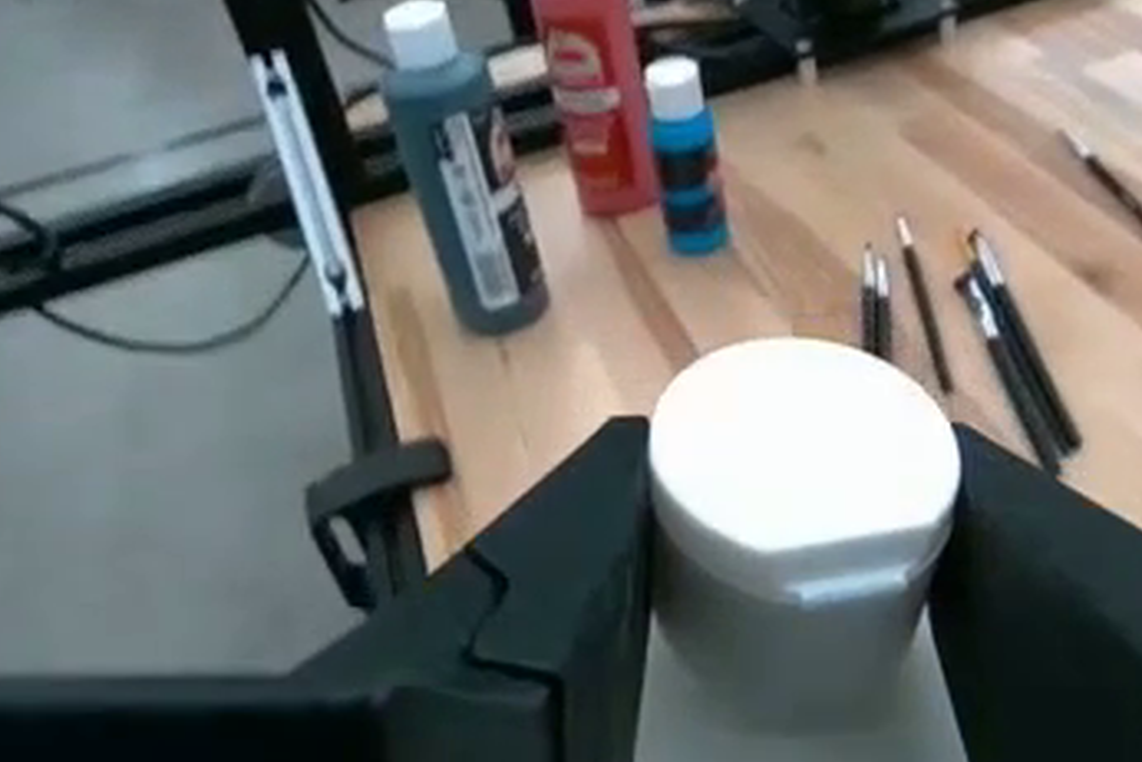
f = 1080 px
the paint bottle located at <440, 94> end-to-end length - 0.162 m
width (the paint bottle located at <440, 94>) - 0.047 m
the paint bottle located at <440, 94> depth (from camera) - 0.462 m
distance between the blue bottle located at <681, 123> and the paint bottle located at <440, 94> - 0.122 m
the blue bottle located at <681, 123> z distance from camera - 0.527 m
